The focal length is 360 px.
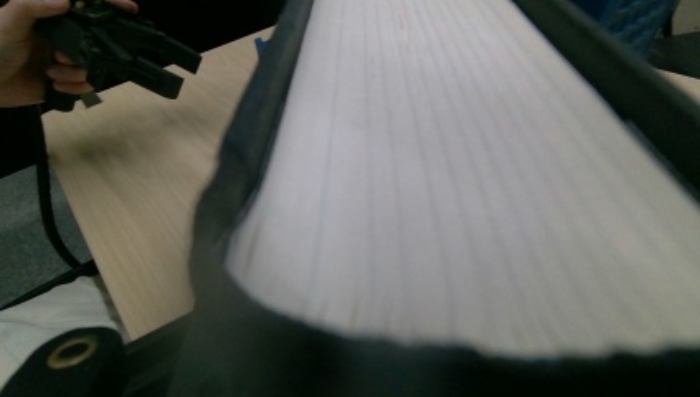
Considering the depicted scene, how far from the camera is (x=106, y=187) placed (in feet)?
1.162

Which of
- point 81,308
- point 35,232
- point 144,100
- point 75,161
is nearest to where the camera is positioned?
point 81,308

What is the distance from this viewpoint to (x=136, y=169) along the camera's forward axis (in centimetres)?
37.0

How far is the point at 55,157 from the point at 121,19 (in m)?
0.176

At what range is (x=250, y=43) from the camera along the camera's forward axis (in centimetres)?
57.7

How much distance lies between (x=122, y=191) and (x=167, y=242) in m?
0.097

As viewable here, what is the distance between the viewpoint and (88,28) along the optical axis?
0.304 meters

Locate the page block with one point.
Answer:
(463, 166)

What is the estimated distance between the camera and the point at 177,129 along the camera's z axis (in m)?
0.418

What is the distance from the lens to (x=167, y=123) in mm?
430

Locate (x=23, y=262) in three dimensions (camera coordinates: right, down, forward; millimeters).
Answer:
(-1073, 212, 1175)

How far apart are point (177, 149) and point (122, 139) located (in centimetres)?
7.9

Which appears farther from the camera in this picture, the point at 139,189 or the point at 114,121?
the point at 114,121

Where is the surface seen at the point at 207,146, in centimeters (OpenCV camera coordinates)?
(-15.5, -5.6, 39.1)

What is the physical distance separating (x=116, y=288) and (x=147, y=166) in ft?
0.492

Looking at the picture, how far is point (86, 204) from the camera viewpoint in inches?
13.32

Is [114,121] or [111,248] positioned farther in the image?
[114,121]

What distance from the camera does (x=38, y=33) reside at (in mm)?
300
